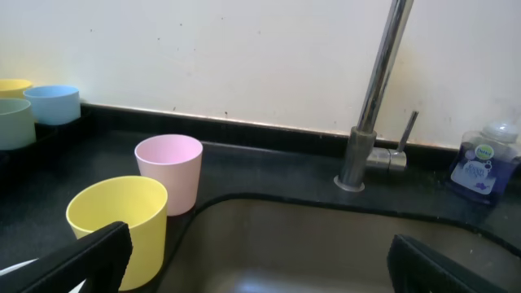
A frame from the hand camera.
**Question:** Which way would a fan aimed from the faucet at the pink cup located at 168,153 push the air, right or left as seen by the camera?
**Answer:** Left.

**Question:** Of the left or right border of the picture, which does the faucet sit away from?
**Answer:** Left.

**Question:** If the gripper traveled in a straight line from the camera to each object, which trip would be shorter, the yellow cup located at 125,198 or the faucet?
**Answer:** The yellow cup.

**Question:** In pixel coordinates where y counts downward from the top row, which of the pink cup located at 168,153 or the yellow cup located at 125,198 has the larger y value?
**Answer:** The yellow cup.

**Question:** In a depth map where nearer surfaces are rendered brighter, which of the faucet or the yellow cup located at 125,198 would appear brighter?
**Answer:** The yellow cup.

